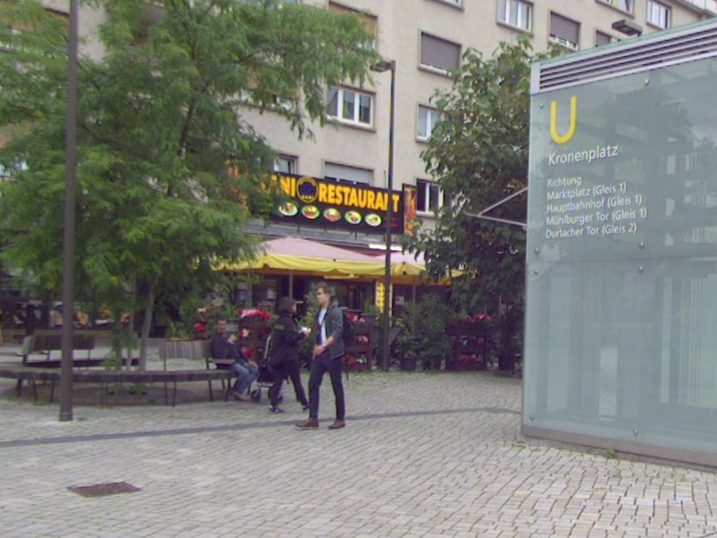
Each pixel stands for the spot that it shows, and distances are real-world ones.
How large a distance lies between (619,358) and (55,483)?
5.74 meters

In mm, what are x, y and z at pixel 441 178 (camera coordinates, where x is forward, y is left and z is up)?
(21111, -2114, 2168)

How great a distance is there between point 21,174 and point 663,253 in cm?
791

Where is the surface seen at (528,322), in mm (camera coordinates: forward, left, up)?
(10130, -2087, -618)

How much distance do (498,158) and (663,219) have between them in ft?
29.3

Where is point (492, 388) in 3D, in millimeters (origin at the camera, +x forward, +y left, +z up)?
(16616, -2714, -2297)

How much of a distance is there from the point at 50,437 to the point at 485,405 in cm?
685

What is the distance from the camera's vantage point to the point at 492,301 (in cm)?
1958

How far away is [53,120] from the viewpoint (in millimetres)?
12702

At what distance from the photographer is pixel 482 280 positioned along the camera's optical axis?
19463 mm

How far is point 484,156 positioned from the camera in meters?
17.2

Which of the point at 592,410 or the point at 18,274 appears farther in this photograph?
the point at 18,274

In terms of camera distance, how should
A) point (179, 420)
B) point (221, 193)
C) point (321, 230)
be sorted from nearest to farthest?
1. point (179, 420)
2. point (221, 193)
3. point (321, 230)

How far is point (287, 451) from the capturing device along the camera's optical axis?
9.24m

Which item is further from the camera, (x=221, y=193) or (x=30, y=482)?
(x=221, y=193)

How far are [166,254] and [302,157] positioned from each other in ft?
57.8

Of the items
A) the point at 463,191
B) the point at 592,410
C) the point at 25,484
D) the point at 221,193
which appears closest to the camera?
the point at 25,484

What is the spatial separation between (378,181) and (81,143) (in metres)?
20.1

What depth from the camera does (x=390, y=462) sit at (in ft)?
28.3

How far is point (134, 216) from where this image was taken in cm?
1236

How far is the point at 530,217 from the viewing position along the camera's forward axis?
10125 mm

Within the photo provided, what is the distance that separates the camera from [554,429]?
9.67m

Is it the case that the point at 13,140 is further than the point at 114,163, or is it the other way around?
the point at 114,163
